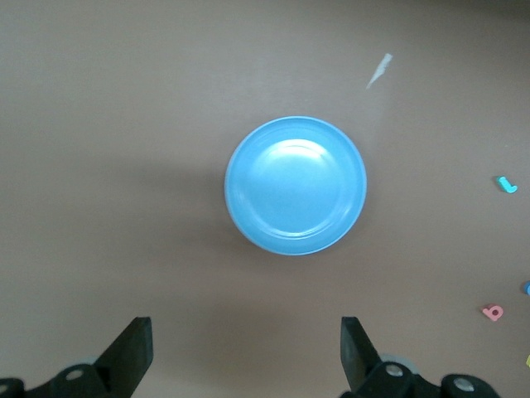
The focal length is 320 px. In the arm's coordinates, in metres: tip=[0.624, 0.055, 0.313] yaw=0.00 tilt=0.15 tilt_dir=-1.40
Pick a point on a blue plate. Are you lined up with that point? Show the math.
Blue plate: pixel (295, 180)
Spot straight below the gripper: (254, 195)
Error right in the image: about 0.059 m
Error up in the image: about 0.021 m
Image right, in the arm's axes = (cos(yaw), sin(yaw)) = (cos(0.00), sin(0.00)) = (1.000, 0.000)
Image up, in the arm's axes = (-sin(yaw), cos(yaw)) = (0.000, 1.000)
Move = error right * image right + error up * image up = 0.059 * (1.000, 0.000) + 0.021 * (0.000, 1.000) = (0.059, 0.021) m
Goal = tip + move = (0.624, 0.055) + (0.059, 0.021) = (0.683, 0.076) m
Distance to move = sqrt(0.059^2 + 0.021^2) = 0.063 m
Lined up (within 0.02 m)? 0.063 >= 0.02, so no
